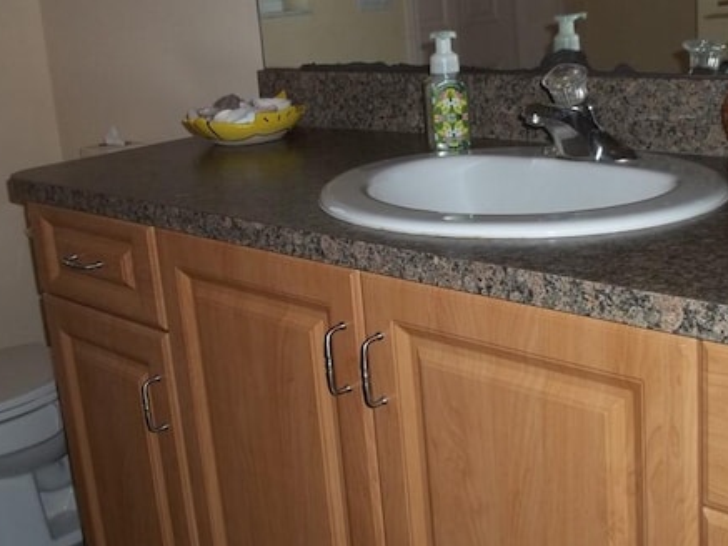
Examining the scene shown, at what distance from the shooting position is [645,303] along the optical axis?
85 centimetres

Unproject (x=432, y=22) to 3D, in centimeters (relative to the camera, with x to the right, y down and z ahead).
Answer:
(12, -44, 170)

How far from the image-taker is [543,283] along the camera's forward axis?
3.02 ft

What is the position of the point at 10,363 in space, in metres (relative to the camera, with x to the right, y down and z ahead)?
(-0.79, 0.20, 2.30)

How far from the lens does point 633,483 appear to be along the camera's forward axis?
0.93m

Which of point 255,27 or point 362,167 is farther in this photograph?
point 255,27

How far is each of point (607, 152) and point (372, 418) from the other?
1.57 feet

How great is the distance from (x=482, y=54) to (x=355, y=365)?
69 centimetres

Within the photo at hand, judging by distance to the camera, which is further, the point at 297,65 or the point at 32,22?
the point at 32,22

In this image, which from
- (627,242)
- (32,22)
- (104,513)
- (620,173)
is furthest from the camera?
(32,22)

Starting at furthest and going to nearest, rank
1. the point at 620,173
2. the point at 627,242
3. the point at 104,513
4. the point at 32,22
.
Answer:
the point at 32,22 > the point at 104,513 > the point at 620,173 > the point at 627,242

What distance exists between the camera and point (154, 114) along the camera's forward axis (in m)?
2.39

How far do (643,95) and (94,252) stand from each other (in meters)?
0.88

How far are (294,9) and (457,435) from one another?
1.15m

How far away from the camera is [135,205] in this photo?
1.44 metres

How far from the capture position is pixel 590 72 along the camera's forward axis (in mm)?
1489

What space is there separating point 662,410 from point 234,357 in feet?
2.19

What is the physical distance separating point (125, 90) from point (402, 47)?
0.93 m

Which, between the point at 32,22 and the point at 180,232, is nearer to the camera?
the point at 180,232

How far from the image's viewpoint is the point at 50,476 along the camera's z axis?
7.87ft

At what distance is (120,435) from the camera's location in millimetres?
1693

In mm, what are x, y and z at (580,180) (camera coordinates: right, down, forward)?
(299, -128, 1351)

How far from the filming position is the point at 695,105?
1368 millimetres
